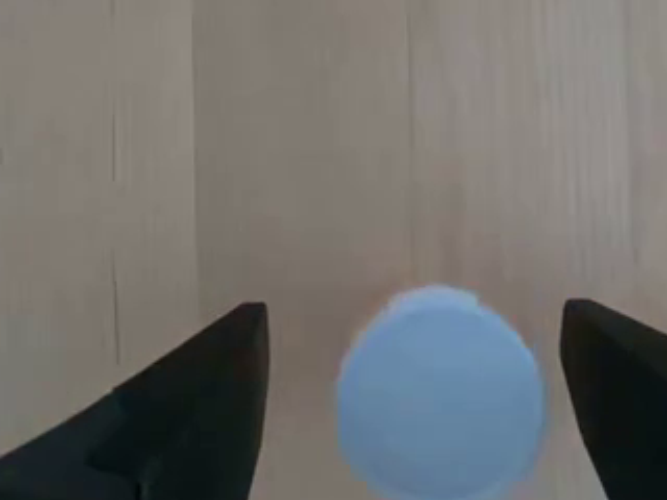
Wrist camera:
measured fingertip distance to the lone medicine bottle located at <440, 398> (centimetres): 2.7
